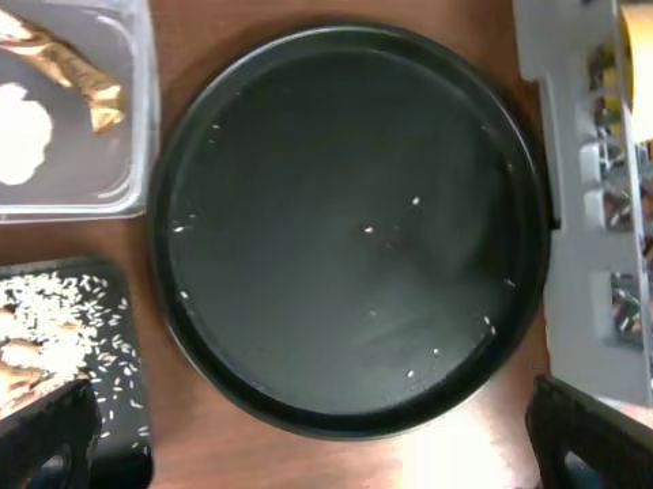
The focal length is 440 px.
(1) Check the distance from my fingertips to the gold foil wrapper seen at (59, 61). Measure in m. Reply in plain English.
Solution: Measured from the fingertips, the gold foil wrapper seen at (59, 61) is 0.345 meters away.
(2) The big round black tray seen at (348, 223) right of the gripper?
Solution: Yes.
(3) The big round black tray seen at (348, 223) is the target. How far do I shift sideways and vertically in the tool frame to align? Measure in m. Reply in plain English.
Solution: The alignment correction needed for the big round black tray seen at (348, 223) in the gripper frame is 0.029 meters right and 0.086 meters down.
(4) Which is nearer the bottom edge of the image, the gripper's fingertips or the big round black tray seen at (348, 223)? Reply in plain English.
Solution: The gripper's fingertips are closer to the bottom edge than the big round black tray seen at (348, 223).
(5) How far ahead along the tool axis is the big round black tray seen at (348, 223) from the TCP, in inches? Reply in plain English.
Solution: In the pointing direction, the distance still to close between the jaws and the big round black tray seen at (348, 223) is 11.7 inches.
